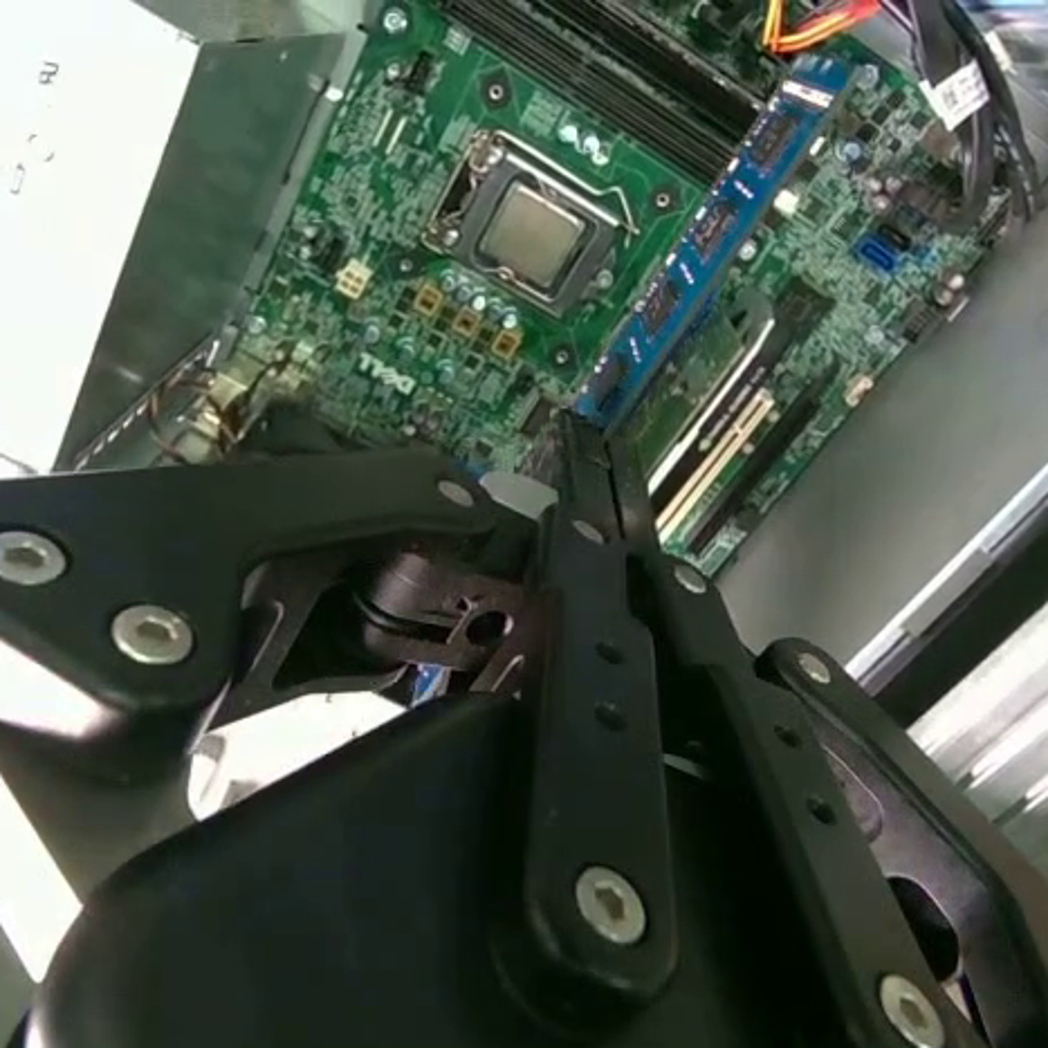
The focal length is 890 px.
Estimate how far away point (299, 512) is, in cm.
9.8
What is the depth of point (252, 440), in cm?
31.7
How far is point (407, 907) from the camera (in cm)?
6.6
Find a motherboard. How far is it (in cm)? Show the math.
Position in the image: (519, 162)
Endpoints: (331, 126), (888, 369)
Size in the image = √((888 - 331)² + (369 - 126)²) = 608 px
True size ≈ 24.5 cm
Distance from the camera = focal length × true size / size in the image = 890 × 24.5 / 608 = 35.9 cm
